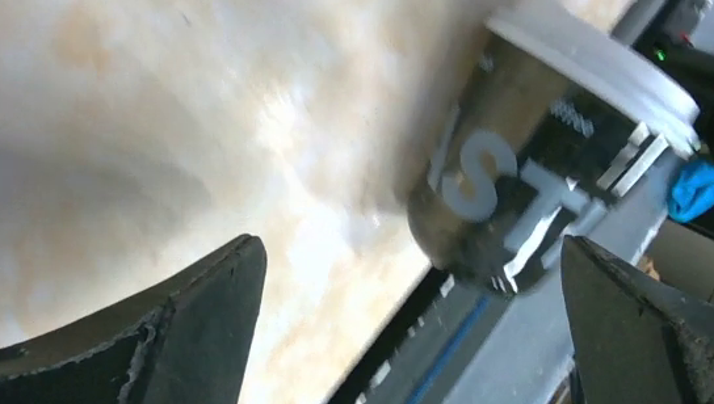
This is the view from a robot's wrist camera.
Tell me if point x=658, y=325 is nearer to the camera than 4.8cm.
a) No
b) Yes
a
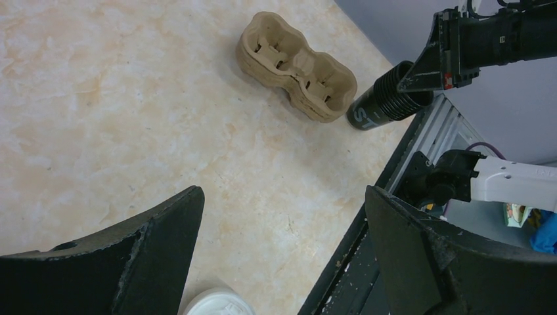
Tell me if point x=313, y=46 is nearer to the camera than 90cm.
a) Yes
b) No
a
